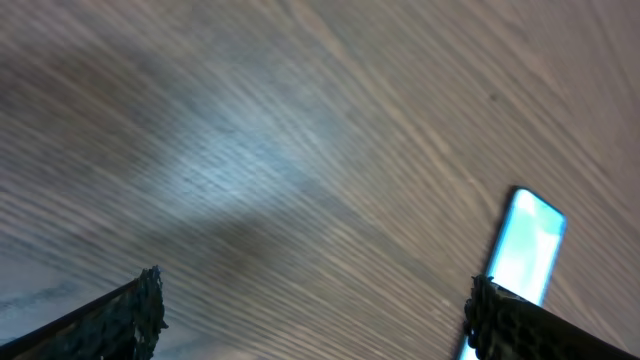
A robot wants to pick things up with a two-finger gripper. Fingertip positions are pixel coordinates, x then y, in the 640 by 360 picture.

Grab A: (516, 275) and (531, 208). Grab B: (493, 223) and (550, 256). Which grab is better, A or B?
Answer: B

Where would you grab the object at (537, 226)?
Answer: [[511, 294], [536, 190]]

